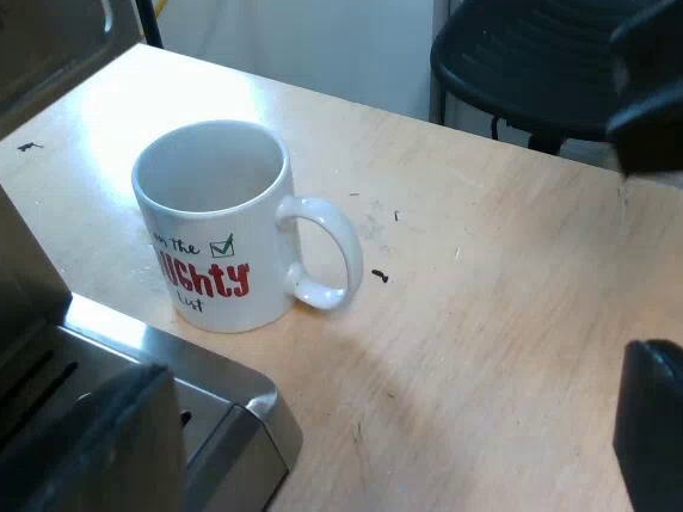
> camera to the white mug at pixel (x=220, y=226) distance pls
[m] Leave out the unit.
0.353
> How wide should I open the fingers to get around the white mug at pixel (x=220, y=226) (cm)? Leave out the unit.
9.2
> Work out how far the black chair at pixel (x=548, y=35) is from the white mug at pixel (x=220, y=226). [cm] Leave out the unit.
74.5
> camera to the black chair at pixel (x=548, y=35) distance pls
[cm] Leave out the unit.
97.6
